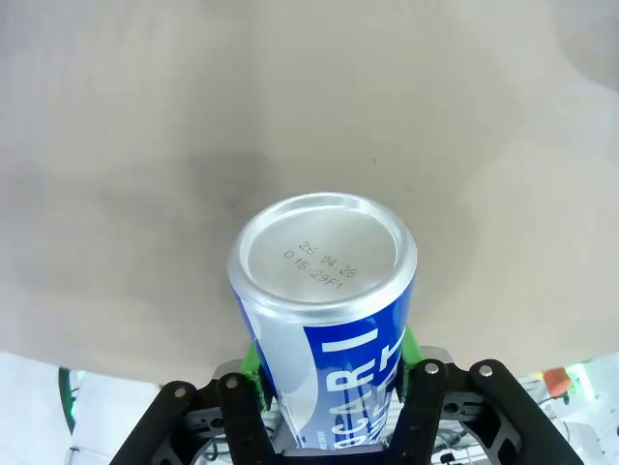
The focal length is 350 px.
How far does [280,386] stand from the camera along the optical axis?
109mm

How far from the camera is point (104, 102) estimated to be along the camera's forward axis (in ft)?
0.356

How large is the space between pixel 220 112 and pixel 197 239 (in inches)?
2.31

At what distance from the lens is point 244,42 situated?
101 millimetres

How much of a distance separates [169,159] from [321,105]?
61mm

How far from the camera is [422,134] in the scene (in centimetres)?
12.3

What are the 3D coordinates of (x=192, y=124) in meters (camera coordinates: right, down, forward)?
(-0.043, -0.041, 0.117)

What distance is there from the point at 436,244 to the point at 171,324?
14.7 cm

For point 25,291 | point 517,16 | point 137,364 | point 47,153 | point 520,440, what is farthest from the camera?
point 137,364

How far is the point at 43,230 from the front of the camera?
0.141 m

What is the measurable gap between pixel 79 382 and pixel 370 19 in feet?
1.710

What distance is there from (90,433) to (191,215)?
38.0cm

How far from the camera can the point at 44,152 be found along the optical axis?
0.385 feet

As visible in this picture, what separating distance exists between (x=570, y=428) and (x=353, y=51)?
768 mm

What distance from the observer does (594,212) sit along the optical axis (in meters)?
0.146

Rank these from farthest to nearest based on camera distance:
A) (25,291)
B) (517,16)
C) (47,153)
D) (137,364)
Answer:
(137,364), (25,291), (47,153), (517,16)

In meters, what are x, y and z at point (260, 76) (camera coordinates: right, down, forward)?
(-0.017, -0.054, 0.109)

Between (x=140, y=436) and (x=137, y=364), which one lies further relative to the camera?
(x=137, y=364)

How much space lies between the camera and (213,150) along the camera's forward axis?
0.124 metres

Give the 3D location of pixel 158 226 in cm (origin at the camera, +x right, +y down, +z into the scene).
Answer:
(-6.7, -0.5, 14.4)

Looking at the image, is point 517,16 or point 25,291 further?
point 25,291

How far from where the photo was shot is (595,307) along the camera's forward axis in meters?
0.197
